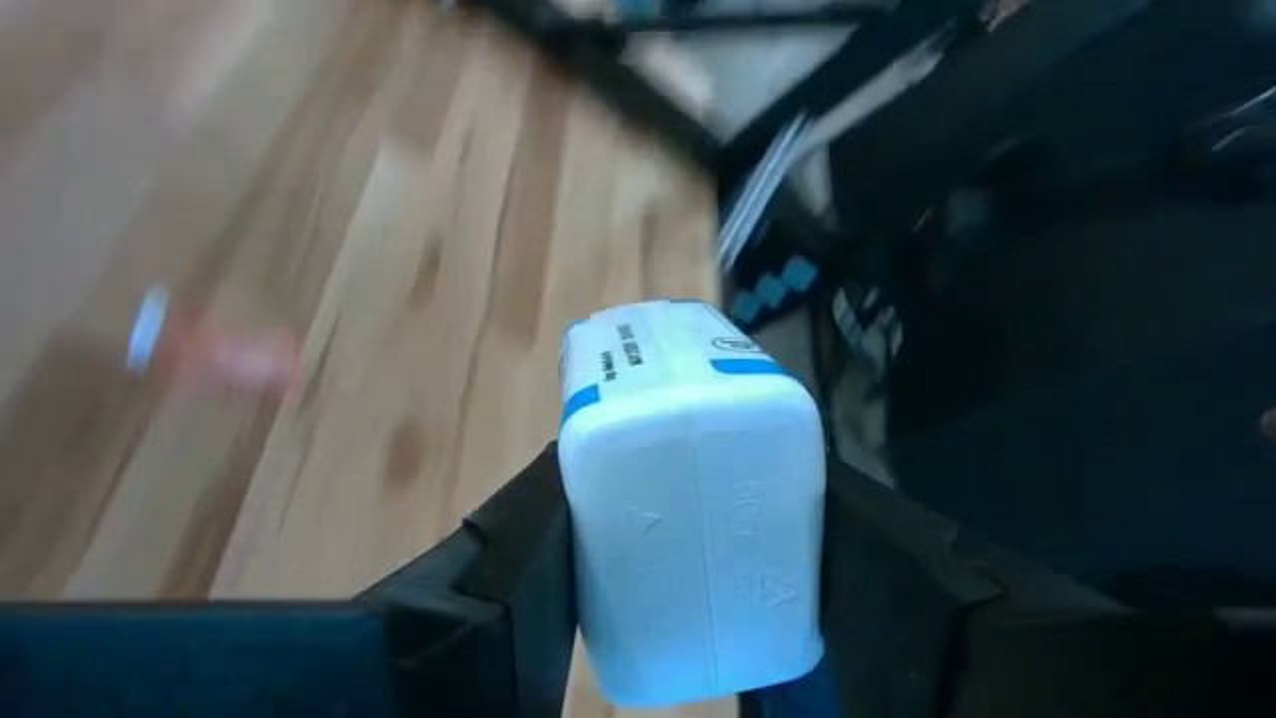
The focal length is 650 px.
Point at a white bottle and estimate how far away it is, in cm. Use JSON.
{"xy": [688, 437], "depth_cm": 8.2}
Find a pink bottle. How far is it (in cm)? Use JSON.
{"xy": [236, 359], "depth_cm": 30.1}
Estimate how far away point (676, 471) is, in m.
0.083
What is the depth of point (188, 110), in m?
0.335
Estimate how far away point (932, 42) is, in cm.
55.6
